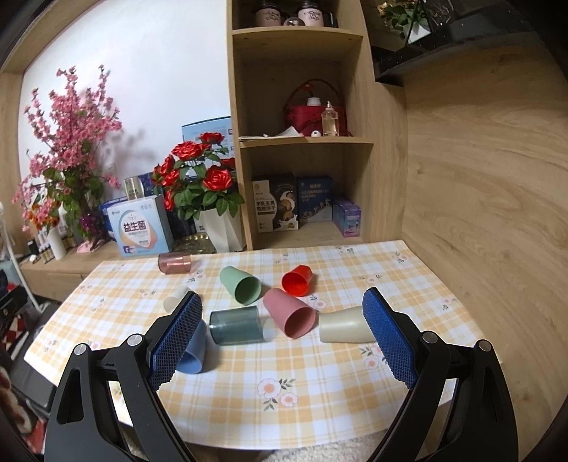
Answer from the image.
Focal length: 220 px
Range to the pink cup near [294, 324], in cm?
I'd say 41.3 cm.
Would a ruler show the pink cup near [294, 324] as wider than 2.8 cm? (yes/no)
yes
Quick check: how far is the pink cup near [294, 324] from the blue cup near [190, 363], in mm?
Roughly 217 mm in a straight line.
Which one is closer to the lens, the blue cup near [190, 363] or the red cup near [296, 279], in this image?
The blue cup is nearer.
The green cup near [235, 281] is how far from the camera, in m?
I'd say 0.467 m.
